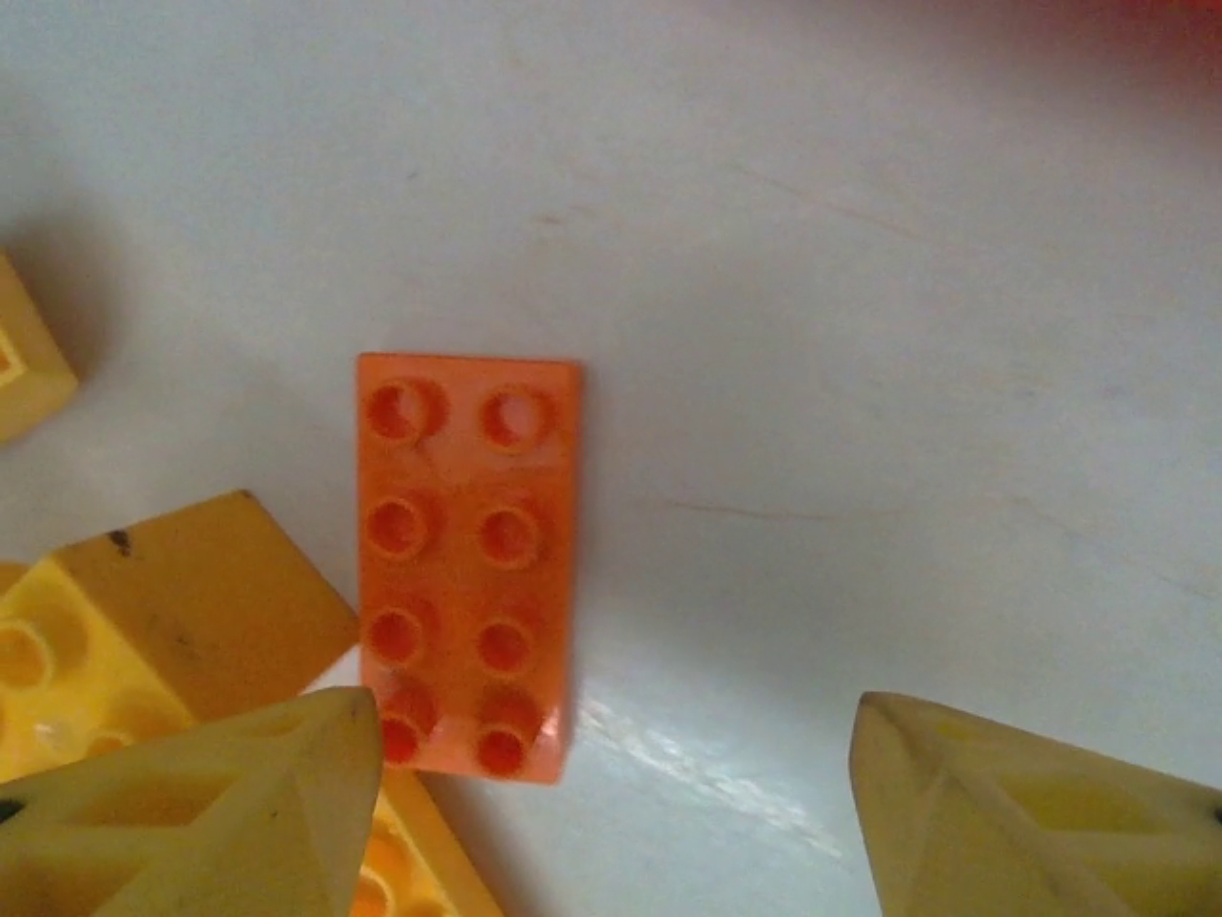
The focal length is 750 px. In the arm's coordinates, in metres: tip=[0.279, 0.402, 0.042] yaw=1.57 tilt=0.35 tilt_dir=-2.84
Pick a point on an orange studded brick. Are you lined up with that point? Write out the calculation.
Orange studded brick: at (468, 564)
Where the gripper would land: (634, 654)
Offset right in the picture ≈ -0.023 m
Offset up in the picture ≈ 0.017 m
Picture right, in the arm's axes = (cos(yaw), sin(yaw)) = (cos(1.57), sin(1.57)) = (0.001, 1.000)
Picture up, in the arm's axes = (-sin(yaw), cos(yaw)) = (-1.000, 0.001)
Move = offset right × picture right + offset up × picture up = -0.023 × (0.001, 1.000) + 0.017 × (-1.000, 0.001) = (-0.017, -0.023) m
Target = tip + move = (0.279, 0.402) + (-0.017, -0.023) = (0.262, 0.379) m
Length of the move = √((-0.017)² + (-0.023)²) = 0.029 m
Lined up (within 0.02 m)? 0.029 ≥ 0.02, so no
